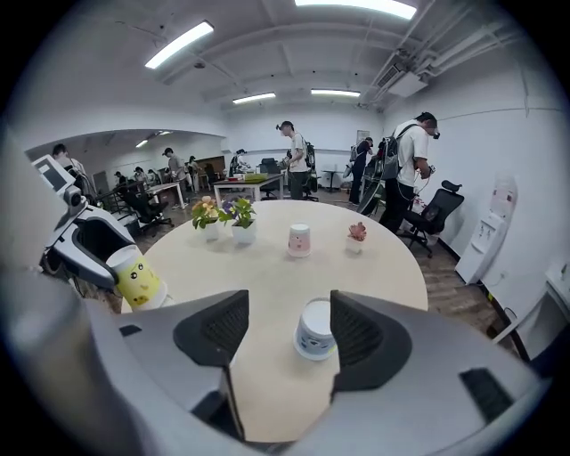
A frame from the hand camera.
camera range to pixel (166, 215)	9 ft.
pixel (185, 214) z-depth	9 ft.
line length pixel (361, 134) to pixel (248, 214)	17 ft.
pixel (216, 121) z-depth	12 ft.
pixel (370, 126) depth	12 ft.
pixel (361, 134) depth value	12 ft.
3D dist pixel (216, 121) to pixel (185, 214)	12 ft.
